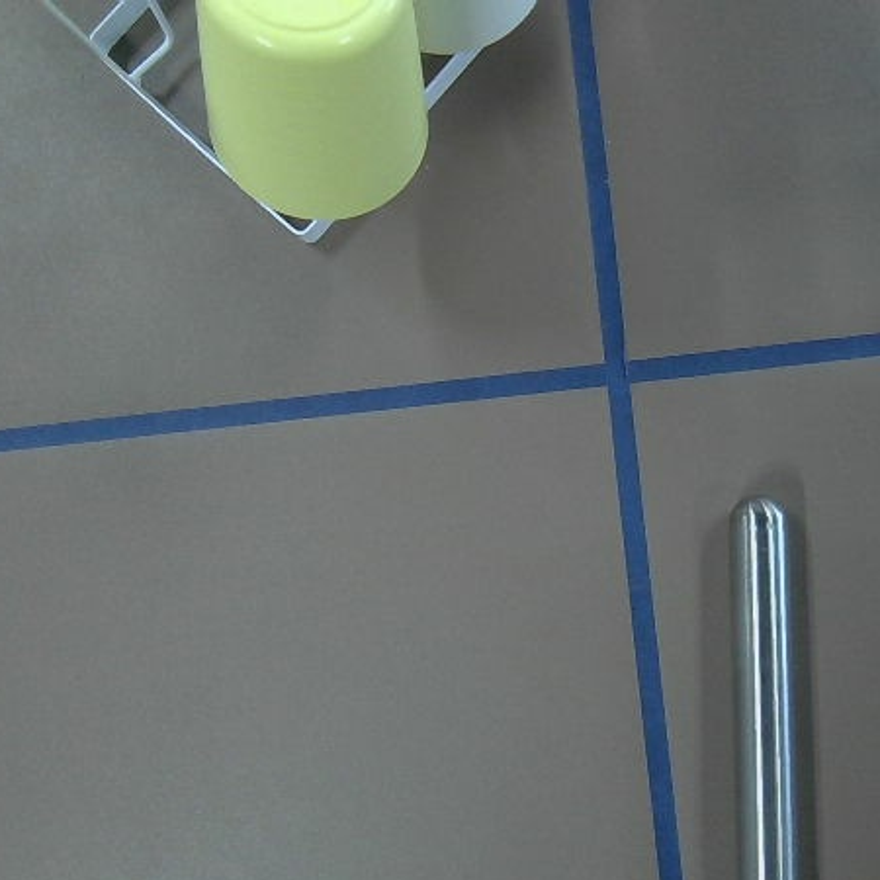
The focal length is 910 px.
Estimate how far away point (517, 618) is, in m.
0.396
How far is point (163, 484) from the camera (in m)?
0.405
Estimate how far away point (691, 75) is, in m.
0.397
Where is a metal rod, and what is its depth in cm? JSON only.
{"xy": [761, 538], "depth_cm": 37.6}
